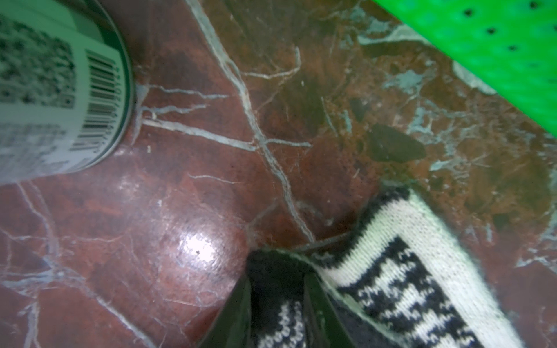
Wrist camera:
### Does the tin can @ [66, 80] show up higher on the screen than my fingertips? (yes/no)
yes

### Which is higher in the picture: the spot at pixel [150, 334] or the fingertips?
the fingertips

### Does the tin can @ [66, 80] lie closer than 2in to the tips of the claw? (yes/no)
no

